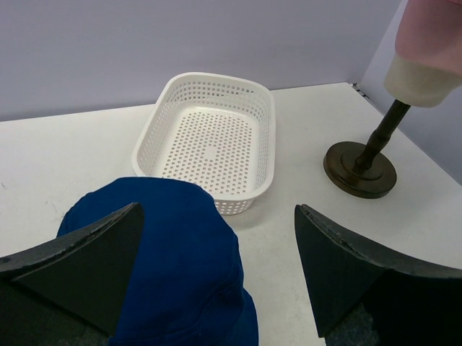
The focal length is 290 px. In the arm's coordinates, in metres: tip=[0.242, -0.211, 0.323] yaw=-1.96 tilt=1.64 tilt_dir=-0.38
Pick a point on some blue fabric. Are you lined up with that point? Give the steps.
Blue fabric: pixel (186, 298)
Spot straight below the gripper: (208, 273)
Offset right in the picture ≈ -0.014 m
Offset up in the picture ≈ -0.019 m
Picture right, in the arm's axes = (cos(yaw), sin(yaw)) = (cos(-1.96), sin(-1.96)) = (-0.379, -0.925)
Picture up, in the arm's axes = (-sin(yaw), cos(yaw)) = (0.925, -0.379)
Move = offset right × picture right + offset up × picture up = -0.014 × (-0.379, -0.925) + (-0.019) × (0.925, -0.379) = (-0.012, 0.020) m
New position = tip + move = (0.242, -0.211) + (-0.012, 0.020) = (0.230, -0.191) m
Distance to move = √((-0.012)² + 0.020²) = 0.023 m
Lined up (within 0.02 m)? 0.023 ≥ 0.02, so no
